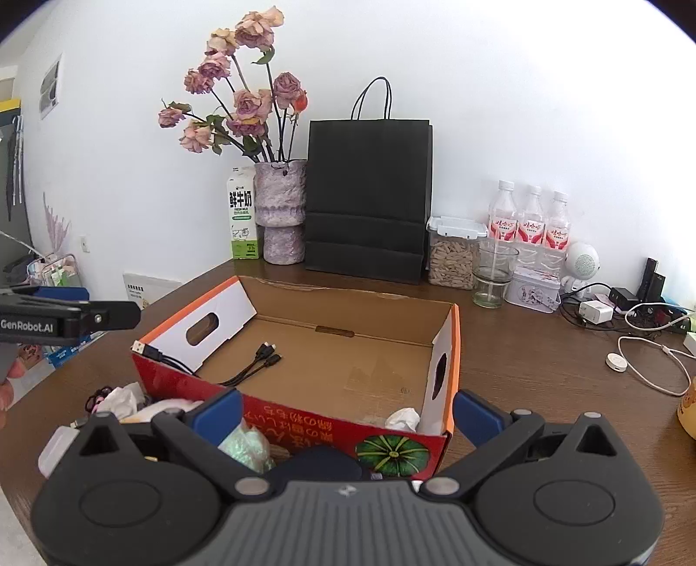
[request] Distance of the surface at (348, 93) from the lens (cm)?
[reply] The depth is 61.0 cm.
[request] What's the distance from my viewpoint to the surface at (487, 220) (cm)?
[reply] Roughly 63.9 cm from the viewpoint.
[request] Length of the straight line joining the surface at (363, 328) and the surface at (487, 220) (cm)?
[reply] About 40.3 cm apart.
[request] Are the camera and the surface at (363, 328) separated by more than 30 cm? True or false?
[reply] True.
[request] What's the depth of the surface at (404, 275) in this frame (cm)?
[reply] Its depth is about 64.1 cm.
